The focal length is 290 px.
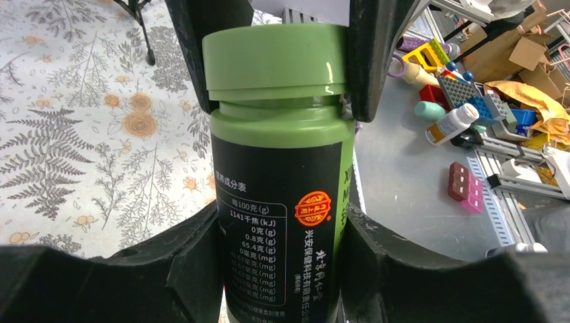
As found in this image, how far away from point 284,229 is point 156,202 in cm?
34.1

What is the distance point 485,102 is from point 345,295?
771 mm

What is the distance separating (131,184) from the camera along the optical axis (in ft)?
1.253

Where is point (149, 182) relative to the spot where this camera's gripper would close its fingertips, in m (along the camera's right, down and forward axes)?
(-0.184, 0.006, 0.242)

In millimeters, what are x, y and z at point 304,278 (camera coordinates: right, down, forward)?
(6, 39, 97)

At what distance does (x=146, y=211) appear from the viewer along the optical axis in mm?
374

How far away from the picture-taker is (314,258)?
97 mm

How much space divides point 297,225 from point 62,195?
37.5 centimetres

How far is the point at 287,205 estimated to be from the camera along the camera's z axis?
8.8cm

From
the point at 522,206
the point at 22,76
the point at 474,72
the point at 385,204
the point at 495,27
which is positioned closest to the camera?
the point at 22,76

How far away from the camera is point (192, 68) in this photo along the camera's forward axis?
99 mm

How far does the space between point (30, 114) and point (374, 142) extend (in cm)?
56.4

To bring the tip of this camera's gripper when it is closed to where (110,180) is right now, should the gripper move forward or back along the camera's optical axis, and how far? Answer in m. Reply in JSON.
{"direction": "forward", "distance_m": 0.225}

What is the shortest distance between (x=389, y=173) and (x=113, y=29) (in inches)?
22.23

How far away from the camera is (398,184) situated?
1.865 feet

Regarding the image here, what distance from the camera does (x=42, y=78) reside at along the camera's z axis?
402 millimetres

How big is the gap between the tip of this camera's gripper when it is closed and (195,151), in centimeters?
32.3

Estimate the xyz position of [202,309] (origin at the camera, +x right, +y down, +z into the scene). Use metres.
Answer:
(-0.028, 0.048, 0.095)

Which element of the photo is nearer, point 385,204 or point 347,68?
point 347,68

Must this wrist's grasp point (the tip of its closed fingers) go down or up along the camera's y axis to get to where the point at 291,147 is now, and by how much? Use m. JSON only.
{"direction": "up", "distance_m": 0.024}

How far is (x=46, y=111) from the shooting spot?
384 millimetres

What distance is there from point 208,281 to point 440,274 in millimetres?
78

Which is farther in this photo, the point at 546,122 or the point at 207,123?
the point at 546,122

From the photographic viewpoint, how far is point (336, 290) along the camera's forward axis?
0.362 ft

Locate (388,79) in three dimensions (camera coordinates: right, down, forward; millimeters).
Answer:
(258, -215, 731)

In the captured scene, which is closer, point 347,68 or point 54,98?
point 347,68

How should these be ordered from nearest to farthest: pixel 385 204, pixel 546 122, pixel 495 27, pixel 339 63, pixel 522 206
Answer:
pixel 339 63 < pixel 385 204 < pixel 522 206 < pixel 495 27 < pixel 546 122
